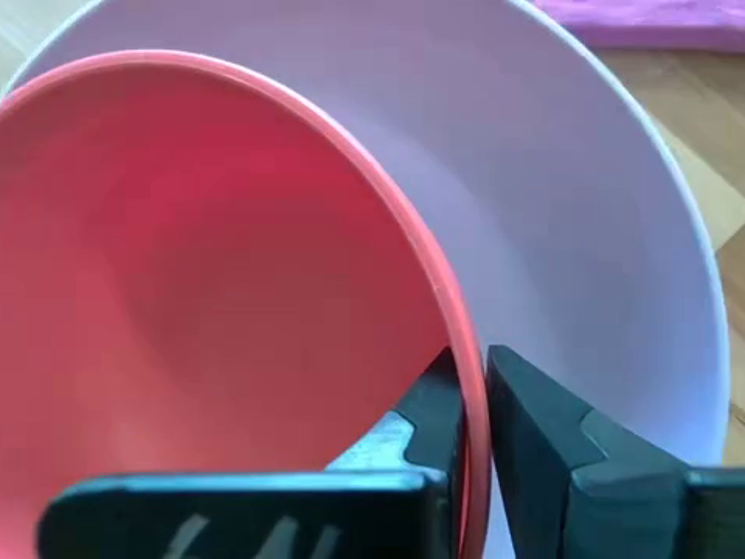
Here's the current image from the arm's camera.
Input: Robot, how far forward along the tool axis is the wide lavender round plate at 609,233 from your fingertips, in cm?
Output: 5.2 centimeters
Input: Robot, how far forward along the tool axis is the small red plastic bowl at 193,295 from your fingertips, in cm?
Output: 3.3 centimeters
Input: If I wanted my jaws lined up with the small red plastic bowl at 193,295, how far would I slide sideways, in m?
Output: left 0.077 meters
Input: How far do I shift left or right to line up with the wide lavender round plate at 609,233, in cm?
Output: right 4.3 centimeters
